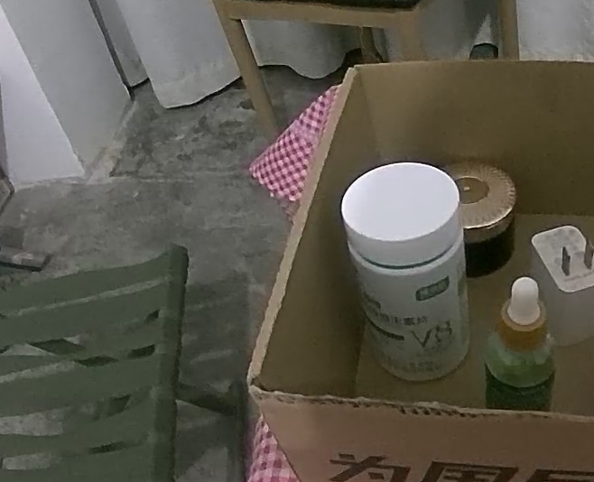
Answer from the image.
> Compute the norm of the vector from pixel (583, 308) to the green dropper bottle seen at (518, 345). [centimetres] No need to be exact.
Roughly 7 cm in a straight line.
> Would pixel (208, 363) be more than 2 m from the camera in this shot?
no
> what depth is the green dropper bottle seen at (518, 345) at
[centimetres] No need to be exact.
It's roughly 29 cm from the lens.
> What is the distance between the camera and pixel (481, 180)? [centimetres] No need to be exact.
Roughly 40 cm from the viewpoint.
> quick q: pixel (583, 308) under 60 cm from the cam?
yes
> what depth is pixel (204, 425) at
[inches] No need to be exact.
It's about 41 in away.
